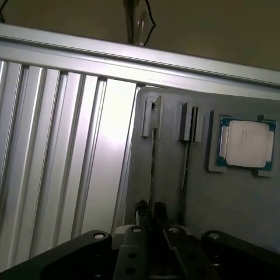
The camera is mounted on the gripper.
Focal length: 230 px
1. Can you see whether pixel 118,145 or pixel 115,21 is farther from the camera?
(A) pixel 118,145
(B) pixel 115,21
B
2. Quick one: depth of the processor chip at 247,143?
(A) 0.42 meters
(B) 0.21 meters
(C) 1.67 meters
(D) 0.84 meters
B
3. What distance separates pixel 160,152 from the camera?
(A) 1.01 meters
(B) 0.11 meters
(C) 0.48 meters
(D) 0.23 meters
D
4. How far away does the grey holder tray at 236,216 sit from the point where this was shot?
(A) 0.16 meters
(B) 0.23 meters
B
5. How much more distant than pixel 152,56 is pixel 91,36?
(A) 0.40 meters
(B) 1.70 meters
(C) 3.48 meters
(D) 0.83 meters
D
